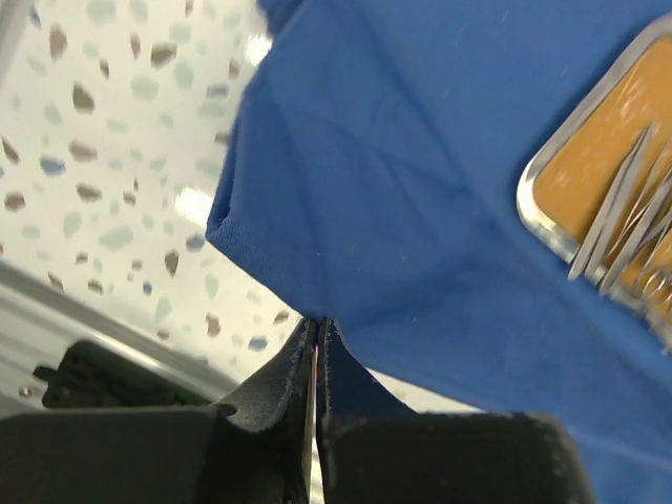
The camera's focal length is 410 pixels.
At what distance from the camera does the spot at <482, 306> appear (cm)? 34.2 centimeters
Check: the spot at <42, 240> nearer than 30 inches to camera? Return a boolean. true
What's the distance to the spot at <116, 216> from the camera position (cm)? 32.2 centimeters
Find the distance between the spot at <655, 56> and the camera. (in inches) 12.2 inches
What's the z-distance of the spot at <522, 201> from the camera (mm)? 326 millimeters
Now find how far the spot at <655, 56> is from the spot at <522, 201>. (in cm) 14.5 centimeters
